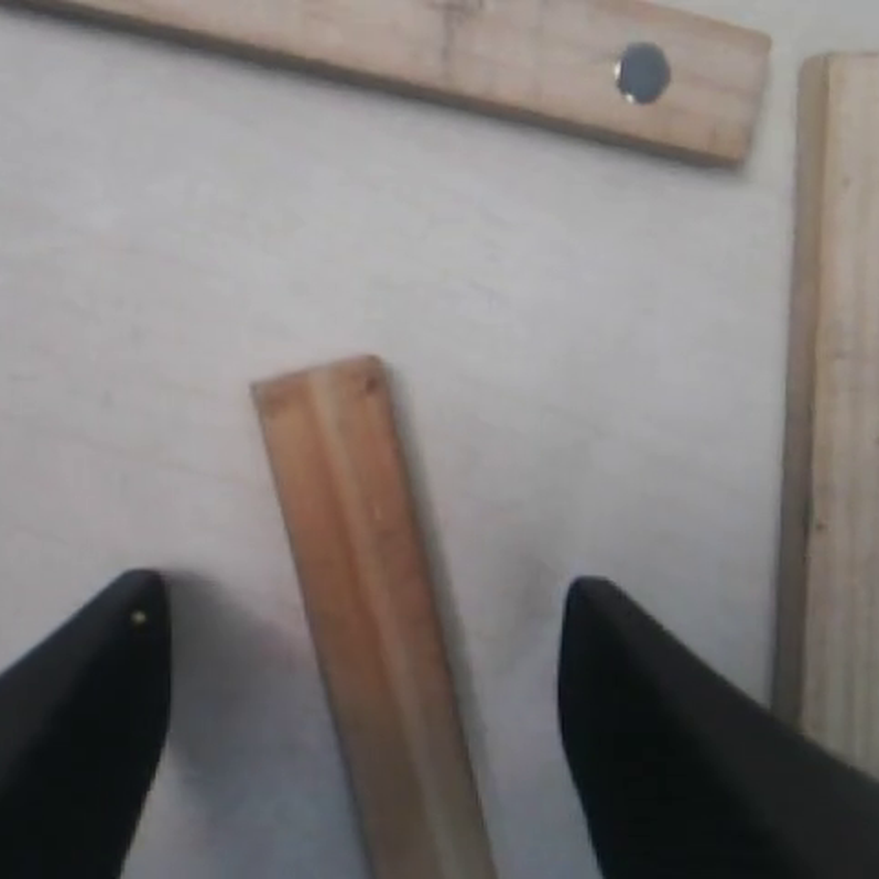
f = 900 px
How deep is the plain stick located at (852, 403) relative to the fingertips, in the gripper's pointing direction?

2.8 cm

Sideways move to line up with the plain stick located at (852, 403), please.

right by 7.2 cm

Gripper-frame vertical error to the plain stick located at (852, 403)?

up by 2.3 cm

